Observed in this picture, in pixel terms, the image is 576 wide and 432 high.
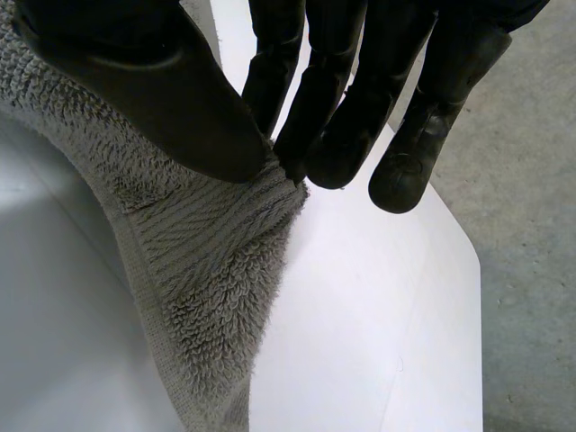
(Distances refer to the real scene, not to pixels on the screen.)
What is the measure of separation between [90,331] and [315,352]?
130 millimetres

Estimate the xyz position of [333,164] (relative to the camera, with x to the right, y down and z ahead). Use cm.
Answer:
(1.5, -1.5, 11.1)

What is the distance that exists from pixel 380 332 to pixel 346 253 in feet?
0.219

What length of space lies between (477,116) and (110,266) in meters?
0.564

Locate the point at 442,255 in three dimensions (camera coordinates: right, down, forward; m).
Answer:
(0.207, 0.055, 0.464)

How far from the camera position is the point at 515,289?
0.613 meters

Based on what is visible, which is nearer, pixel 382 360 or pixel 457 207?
pixel 382 360

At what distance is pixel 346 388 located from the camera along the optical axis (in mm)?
223

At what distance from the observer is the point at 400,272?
34.8 centimetres

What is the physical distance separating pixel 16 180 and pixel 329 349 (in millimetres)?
190

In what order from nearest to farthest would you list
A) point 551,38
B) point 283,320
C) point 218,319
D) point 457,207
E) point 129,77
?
point 129,77
point 218,319
point 283,320
point 551,38
point 457,207

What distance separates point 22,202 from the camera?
13.8 cm

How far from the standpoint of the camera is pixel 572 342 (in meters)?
0.603

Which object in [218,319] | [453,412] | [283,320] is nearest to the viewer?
[218,319]

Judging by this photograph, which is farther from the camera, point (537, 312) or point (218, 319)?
point (537, 312)

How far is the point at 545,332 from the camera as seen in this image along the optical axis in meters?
0.617

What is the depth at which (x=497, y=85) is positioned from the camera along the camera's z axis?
20.26 inches

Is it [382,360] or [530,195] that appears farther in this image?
[530,195]

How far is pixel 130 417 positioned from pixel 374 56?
15.5cm

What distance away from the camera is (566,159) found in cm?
51.1

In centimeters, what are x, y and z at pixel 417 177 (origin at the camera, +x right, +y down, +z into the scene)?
(4.0, -1.1, 10.7)

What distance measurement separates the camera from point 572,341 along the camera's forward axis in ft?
1.977

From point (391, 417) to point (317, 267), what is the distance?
0.116 meters
